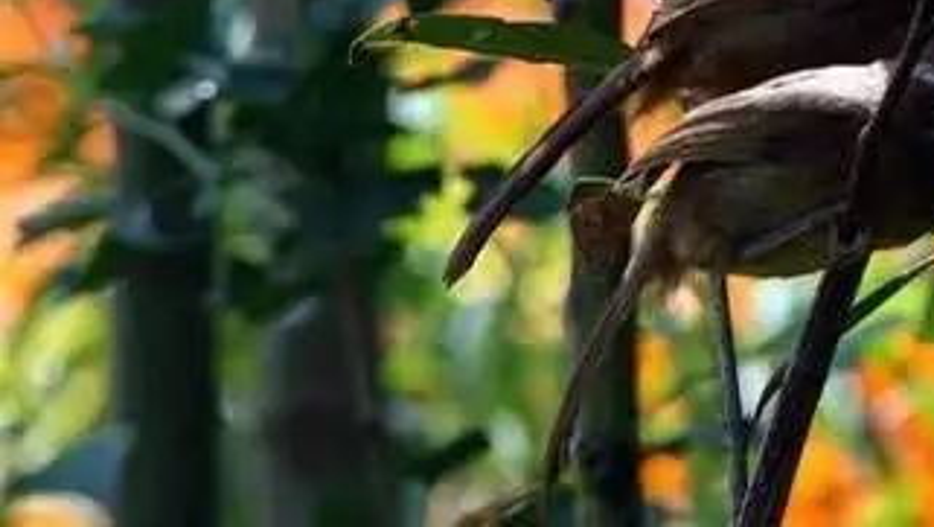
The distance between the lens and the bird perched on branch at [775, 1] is 1.75 m.
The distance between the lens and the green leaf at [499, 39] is 1.75 m.
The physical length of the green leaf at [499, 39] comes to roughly 0.08 m.
